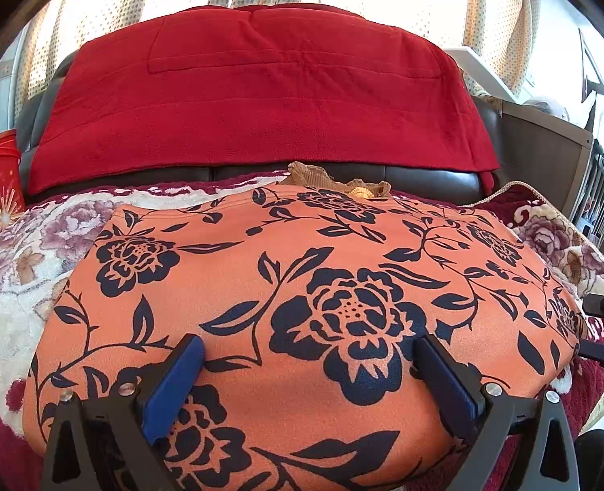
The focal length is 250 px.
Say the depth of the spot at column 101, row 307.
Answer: Along the camera's viewing axis, the spot at column 101, row 307 is 109 mm out.
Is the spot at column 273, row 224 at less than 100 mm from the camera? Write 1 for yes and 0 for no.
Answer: 0
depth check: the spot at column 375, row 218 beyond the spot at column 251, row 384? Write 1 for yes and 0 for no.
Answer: 1
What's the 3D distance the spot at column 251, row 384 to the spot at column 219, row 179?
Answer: The straight-line distance between the spot at column 251, row 384 and the spot at column 219, row 179 is 410 mm.
